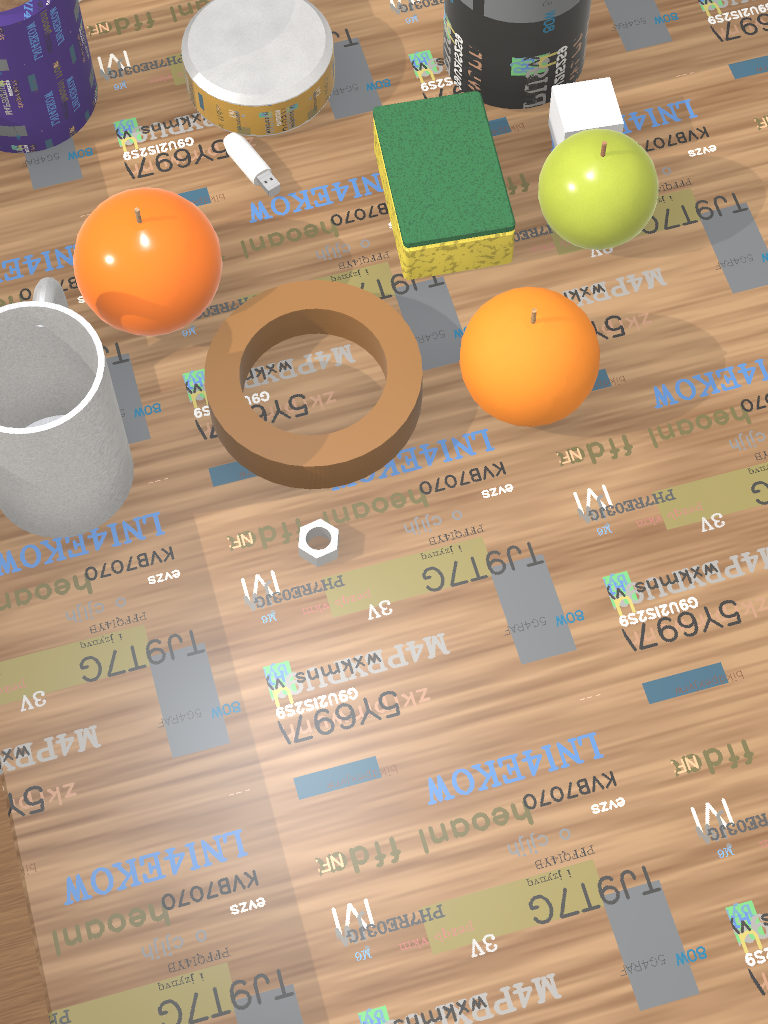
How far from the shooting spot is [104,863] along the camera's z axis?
897 mm

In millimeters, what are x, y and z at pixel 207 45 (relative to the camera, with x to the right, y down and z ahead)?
(-98, -259, 1077)

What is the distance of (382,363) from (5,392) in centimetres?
19.4

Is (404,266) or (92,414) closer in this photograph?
(92,414)

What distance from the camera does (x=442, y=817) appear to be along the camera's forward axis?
905 mm

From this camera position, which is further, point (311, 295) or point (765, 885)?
point (311, 295)

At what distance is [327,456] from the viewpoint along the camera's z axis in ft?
3.173

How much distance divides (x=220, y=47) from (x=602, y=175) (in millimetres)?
232

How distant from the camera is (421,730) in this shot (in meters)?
0.925

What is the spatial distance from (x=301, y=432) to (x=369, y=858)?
230 mm

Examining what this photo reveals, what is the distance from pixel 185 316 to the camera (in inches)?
39.21

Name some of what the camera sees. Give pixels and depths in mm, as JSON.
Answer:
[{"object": "can", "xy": [258, 64], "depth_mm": 1070}, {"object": "nut", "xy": [316, 531], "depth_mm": 969}]

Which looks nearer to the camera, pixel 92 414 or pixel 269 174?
pixel 92 414

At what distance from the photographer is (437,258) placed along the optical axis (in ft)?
3.376

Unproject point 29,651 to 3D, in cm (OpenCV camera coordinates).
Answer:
(-17.3, 6.8, 94.7)

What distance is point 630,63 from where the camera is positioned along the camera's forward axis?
3.645ft

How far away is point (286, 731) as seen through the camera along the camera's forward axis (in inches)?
36.44

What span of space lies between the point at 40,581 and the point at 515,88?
0.380 meters
